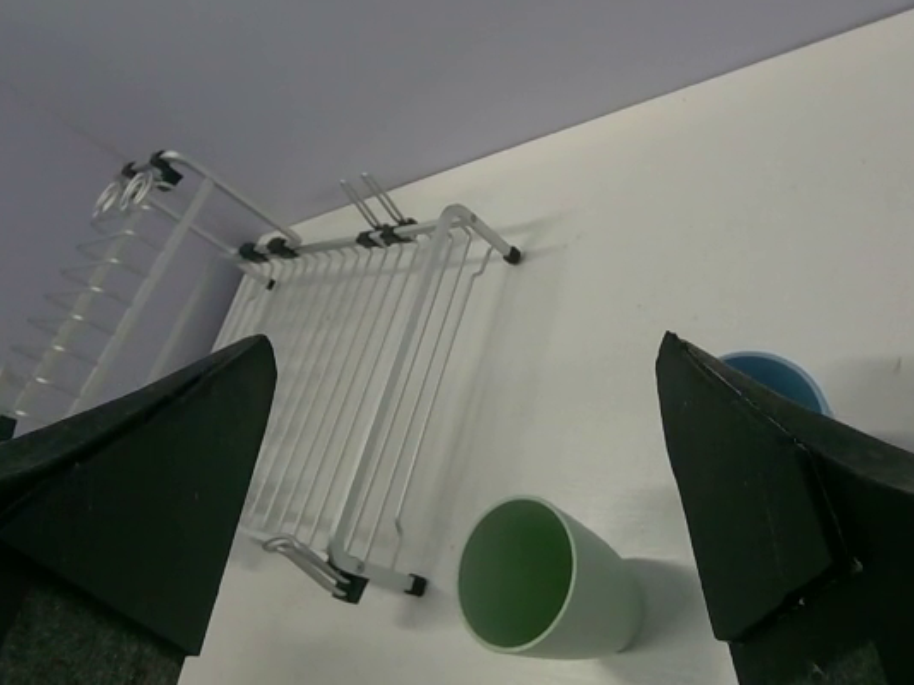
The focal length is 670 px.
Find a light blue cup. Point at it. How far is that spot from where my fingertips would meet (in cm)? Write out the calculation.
Where the fingertips would meet: pixel (461, 353), depth ~ 14.9 cm
Light blue cup: pixel (764, 363), depth ~ 33.5 cm
Ahead = object depth - fingertip depth = 33.5 - 14.9 = 18.6 cm
Right of the fingertips ~ 14.5 cm
Down from the fingertips ~ 2.8 cm
Total distance = sqrt(ahead**2 + right**2 + down**2) = sqrt(18.6**2 + 14.5**2 + 2.8**2) = 23.7 cm
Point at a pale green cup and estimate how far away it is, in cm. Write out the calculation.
Position in the image: (546, 591)
Edge pixels: (459, 577), (634, 577)
Apparent span = 634 - 459 = 175 px
True span ~ 10.2 cm
Depth = focal length * true span / apparent span = 670 * 10.2 / 175 = 39.1 cm
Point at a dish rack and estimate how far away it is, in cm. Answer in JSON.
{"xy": [360, 312], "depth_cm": 75.2}
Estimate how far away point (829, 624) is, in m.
0.074
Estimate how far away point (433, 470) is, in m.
0.563
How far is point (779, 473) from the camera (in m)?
0.086
